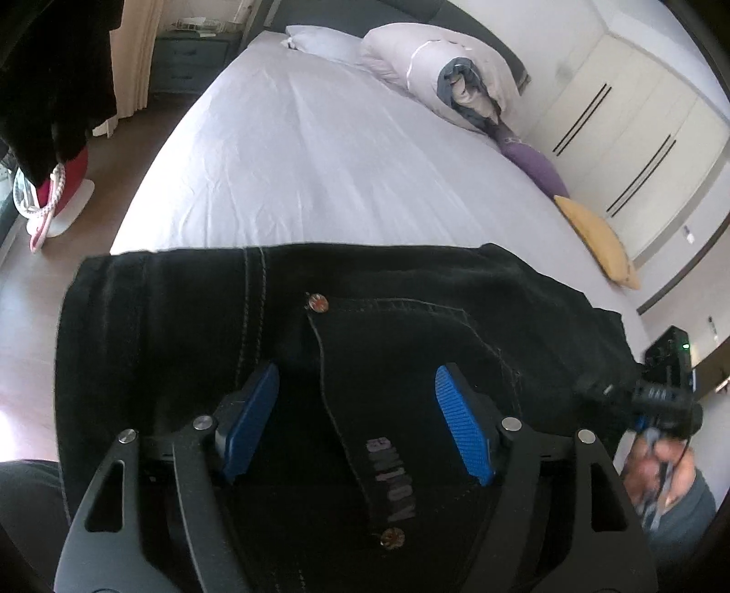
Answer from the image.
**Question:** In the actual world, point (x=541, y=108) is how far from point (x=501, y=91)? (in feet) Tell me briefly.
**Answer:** approx 7.3 feet

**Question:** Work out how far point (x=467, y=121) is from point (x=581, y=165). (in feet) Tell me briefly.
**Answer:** Around 7.7 feet.

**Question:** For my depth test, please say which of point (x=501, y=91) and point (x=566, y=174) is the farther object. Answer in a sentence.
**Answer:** Point (x=566, y=174), it's more distant.

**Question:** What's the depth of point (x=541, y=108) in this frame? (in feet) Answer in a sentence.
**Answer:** It's roughly 6.8 feet from the lens.

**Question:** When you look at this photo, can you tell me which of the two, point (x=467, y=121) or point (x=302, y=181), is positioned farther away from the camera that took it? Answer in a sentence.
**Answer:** That's point (x=467, y=121).

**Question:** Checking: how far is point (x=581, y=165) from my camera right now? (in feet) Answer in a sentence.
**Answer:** It's roughly 6.7 feet from the lens.

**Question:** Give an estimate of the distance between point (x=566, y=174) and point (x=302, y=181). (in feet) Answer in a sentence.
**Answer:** My estimate is 10.7 feet.

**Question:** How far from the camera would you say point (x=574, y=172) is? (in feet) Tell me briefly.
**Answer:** Roughly 7.0 feet.

